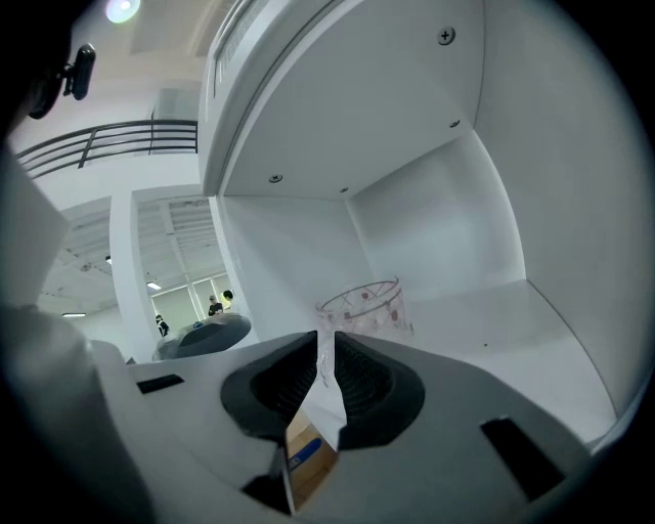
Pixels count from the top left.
Please report the distance between the lens and the spot at (250, 145). Answer in cm. A rough figure will do. Digits only. 10
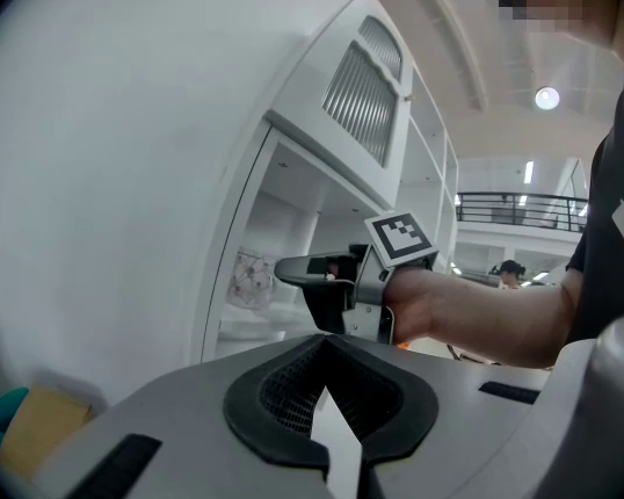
Please report the distance between the lens and the spot at (428, 295). Answer in cm. A rough figure will do. Digits only. 15
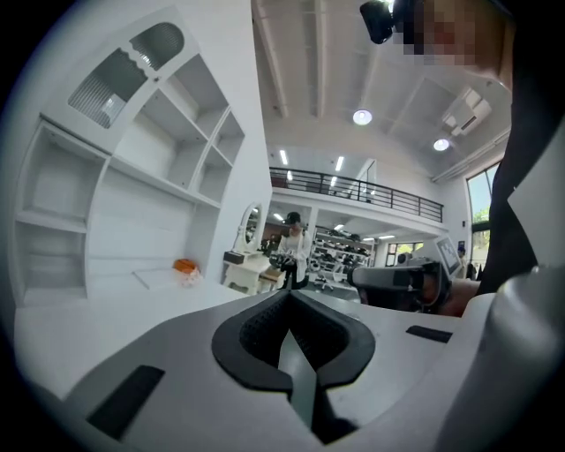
Please report the distance between the lens and the small cup at (185, 270). Answer in cm. A rough figure will do. Digits only. 75
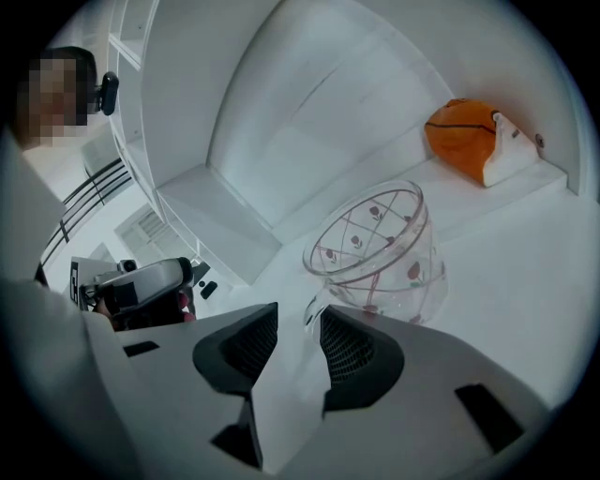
Please report the distance between the lens and the spot at (262, 277). Answer in cm. A rough figure will do. Digits only. 48
